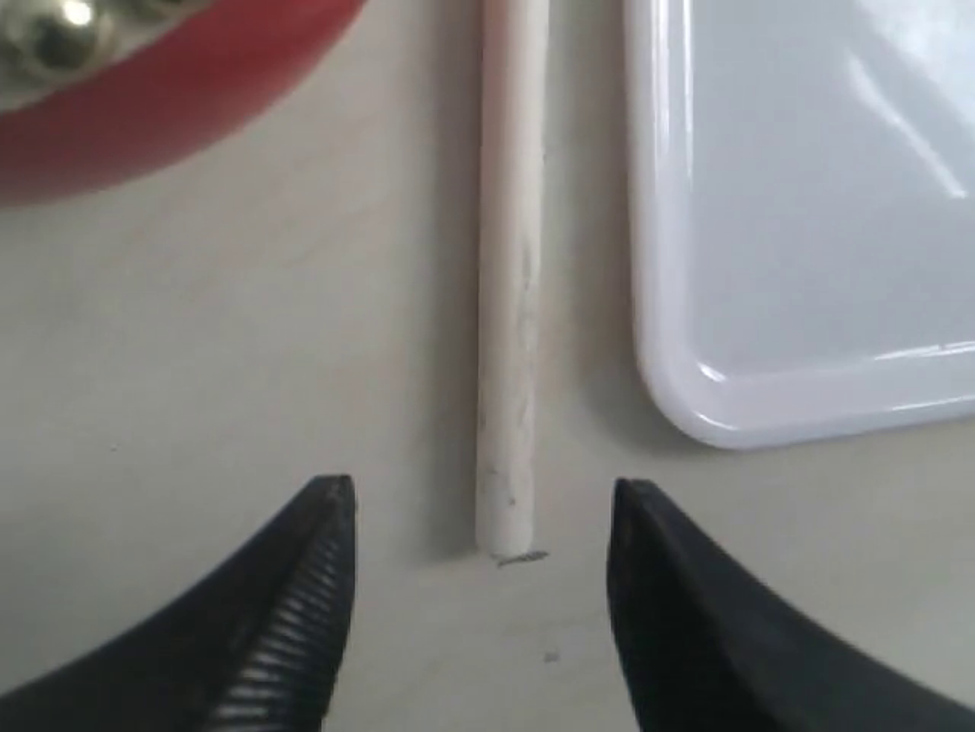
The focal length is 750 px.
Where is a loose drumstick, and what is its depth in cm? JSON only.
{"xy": [511, 275], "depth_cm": 17.6}
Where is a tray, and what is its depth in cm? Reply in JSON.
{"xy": [823, 200], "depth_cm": 18.7}
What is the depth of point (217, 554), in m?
0.184
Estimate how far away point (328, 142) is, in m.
0.165
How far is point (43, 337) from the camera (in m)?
0.166
